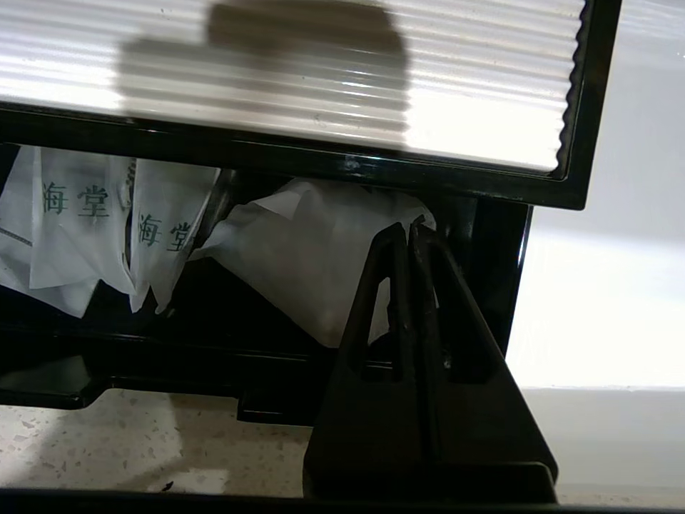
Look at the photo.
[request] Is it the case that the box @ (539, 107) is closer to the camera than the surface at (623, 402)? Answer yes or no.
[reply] yes
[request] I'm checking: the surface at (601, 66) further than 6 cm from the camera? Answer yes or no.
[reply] yes
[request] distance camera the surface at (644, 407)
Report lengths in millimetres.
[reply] The camera is 311 mm from the surface at (644, 407).
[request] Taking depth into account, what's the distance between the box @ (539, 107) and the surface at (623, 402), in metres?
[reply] 0.284 m or so.
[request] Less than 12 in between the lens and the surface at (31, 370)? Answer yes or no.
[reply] yes
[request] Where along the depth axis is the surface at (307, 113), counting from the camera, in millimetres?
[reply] I'd estimate 119 mm.
